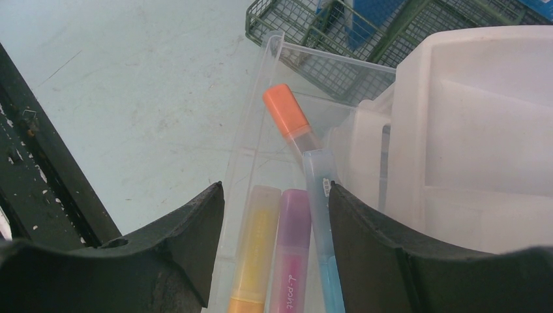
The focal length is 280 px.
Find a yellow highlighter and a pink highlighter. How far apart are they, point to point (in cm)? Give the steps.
Yellow highlighter: pixel (254, 257), depth: about 19.0 cm
Pink highlighter: pixel (294, 220), depth: about 19.9 cm
Offset across the image: about 3.6 cm
Depth offset = 19.9 - 19.0 = 0.9 cm
Total distance = sqrt(offset across the image^2 + depth offset^2) = sqrt(3.6^2 + 0.9^2) = 3.7 cm
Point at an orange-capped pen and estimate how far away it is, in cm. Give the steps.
Pixel: (279, 99)
Edges: (280, 130), (305, 116)
Span in pixels = sqrt((305 - 280)^2 + (130 - 116)^2) = 29 px
Real span: about 2.3 cm
Distance from the camera = focal length * real span / span in pixels = 280 * 2.3 / 29 = 22.2 cm
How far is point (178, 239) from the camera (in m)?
0.080
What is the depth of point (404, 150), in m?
0.166
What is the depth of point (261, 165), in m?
0.369
